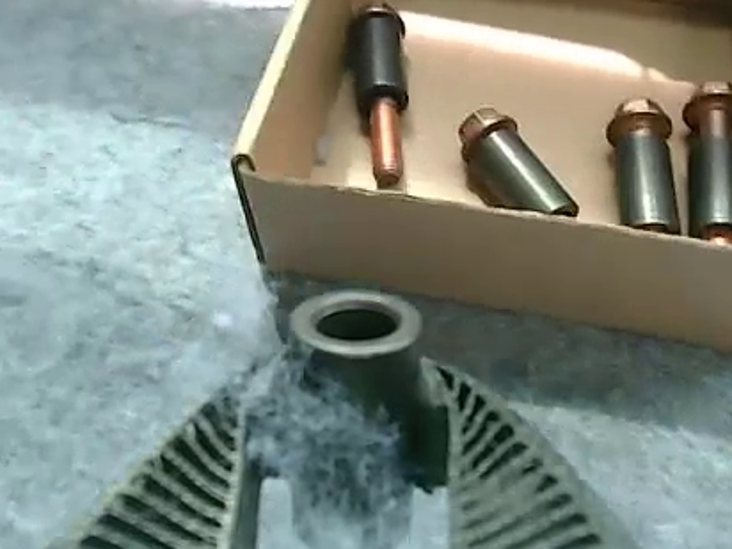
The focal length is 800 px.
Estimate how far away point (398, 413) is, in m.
0.108
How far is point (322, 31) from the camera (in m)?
0.259
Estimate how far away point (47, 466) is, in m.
0.210
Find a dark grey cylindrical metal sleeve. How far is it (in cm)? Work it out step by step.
Position in the image: (647, 187)
Endpoints: (616, 187), (675, 179)
Apparent size = √((675 - 616)² + (187 - 179)²) = 60 px
True size ≈ 1.8 cm
Depth = focal length · true size / apparent size = 800 · 1.8 / 60 = 24.0 cm
